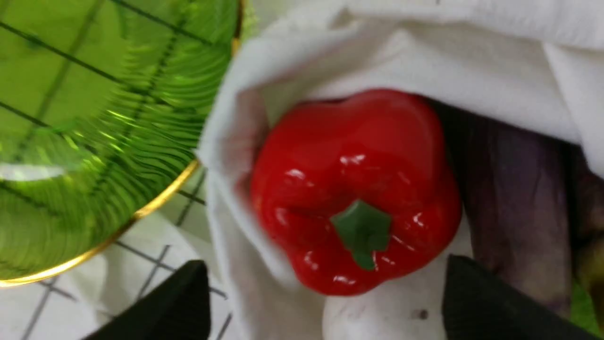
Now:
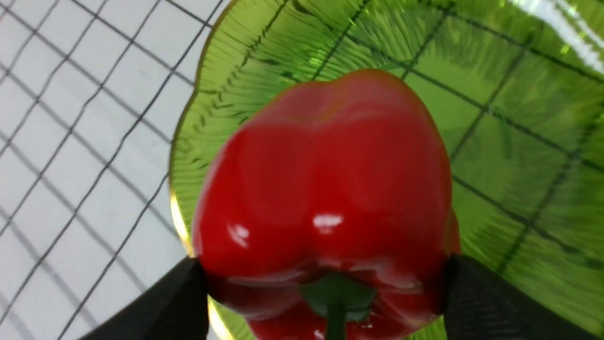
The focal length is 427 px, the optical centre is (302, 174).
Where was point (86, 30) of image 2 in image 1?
out of view
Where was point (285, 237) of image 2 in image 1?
moved
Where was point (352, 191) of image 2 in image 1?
moved
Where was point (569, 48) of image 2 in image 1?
out of view
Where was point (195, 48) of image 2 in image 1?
out of view
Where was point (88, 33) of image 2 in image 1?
out of view
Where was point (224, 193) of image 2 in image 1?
on the gripper
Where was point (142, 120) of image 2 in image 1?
out of view
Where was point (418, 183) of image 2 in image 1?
on the gripper
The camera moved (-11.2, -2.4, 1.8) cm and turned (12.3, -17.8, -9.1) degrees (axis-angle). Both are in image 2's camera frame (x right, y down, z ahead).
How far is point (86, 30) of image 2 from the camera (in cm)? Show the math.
Match in image 1: out of view, so can't triangulate
Depth ≈ 34.6 cm
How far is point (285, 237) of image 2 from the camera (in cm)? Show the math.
Match in image 1: it moved, so can't triangulate
Depth ≈ 8.9 cm
